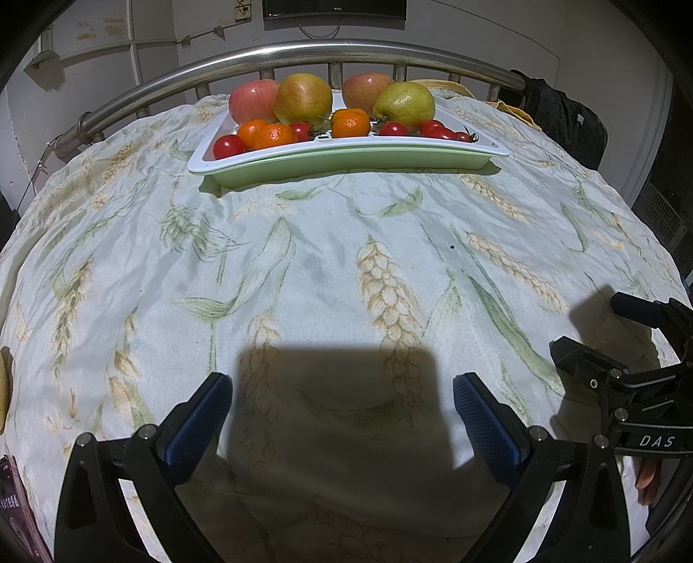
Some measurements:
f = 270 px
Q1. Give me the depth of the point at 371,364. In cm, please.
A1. 10.9

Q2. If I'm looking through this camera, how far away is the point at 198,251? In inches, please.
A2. 5.9

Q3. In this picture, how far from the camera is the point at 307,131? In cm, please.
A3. 20.8

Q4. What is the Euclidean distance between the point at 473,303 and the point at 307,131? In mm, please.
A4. 202

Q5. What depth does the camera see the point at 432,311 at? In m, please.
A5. 0.125

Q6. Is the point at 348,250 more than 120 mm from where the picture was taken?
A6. yes

